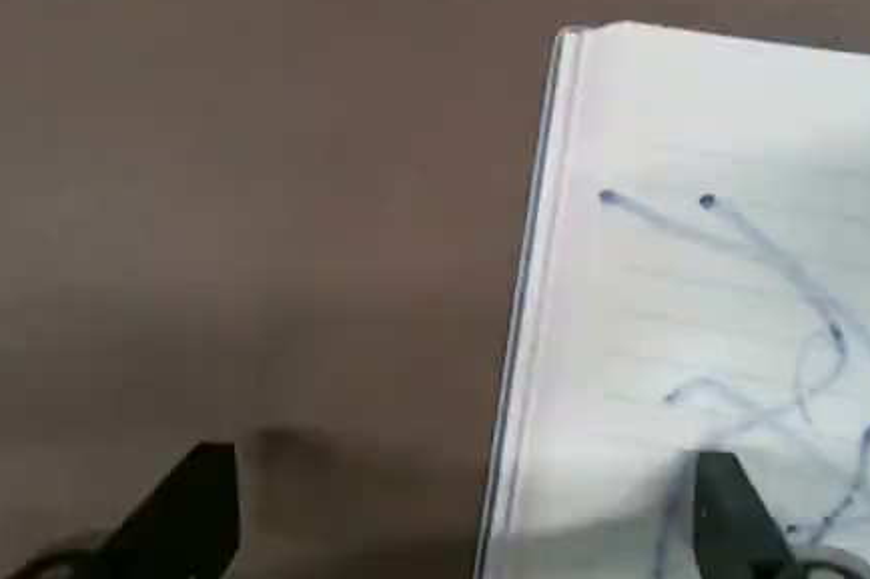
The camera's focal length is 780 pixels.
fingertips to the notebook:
71 millimetres to the right / 40 millimetres up / 6 millimetres back
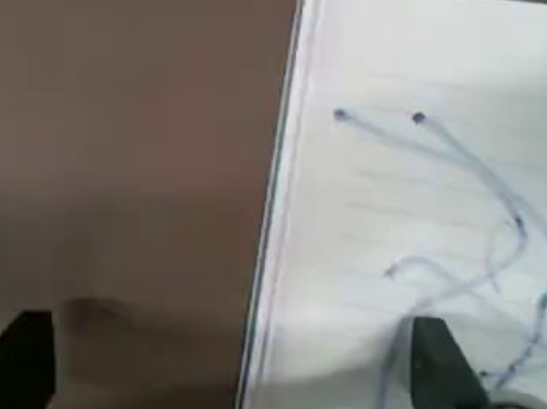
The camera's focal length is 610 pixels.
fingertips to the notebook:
72 millimetres to the right / 40 millimetres up / 7 millimetres back
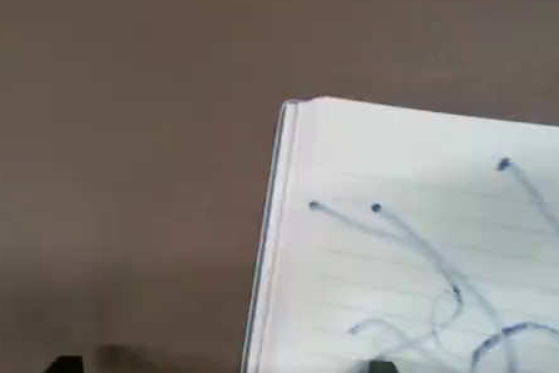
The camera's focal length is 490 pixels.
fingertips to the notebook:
72 millimetres to the right / 39 millimetres up / 6 millimetres back
